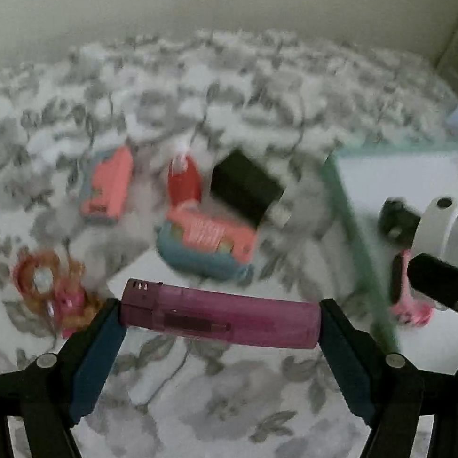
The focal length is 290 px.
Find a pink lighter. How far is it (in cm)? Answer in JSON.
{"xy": [184, 311], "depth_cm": 10.5}
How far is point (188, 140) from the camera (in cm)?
26.9
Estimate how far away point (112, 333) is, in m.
0.098
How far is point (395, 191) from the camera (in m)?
0.255
